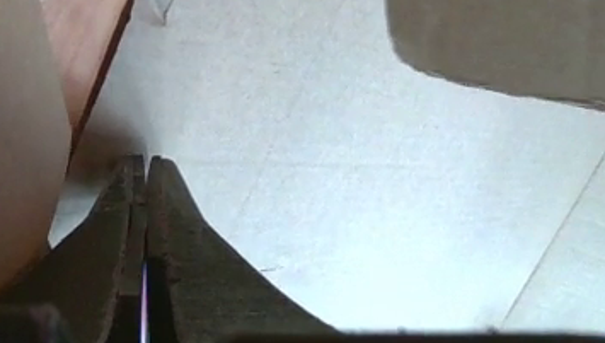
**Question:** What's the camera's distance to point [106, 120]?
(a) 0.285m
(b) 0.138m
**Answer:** b

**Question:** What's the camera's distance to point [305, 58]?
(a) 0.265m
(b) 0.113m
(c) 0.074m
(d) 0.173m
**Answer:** d

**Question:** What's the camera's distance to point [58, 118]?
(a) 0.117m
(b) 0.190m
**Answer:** a

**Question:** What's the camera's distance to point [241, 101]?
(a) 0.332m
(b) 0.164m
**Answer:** b

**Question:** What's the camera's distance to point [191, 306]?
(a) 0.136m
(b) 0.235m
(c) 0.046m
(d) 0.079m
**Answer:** d

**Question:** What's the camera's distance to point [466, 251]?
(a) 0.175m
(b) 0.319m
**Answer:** b

